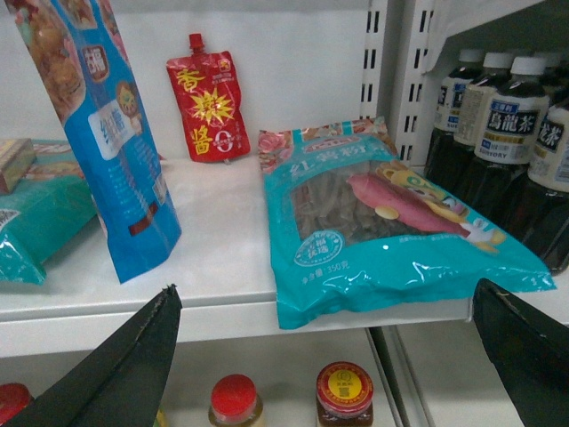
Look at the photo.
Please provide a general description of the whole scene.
Packaged goods are displayed on white shelving, including teal bags, a tall blue package and a red pouch. Dark bottles with pale labels stand at the right, and containers with red tops are visible on the level below. Two dark gripper fingers extend into the view from the lower left and lower right.
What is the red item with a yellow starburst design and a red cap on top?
It is a pouch with a capped spout.
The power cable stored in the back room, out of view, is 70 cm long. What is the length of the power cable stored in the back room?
The power cable is 70 cm long.
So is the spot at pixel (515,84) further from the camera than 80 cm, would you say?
no
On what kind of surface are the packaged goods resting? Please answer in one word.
Shelf
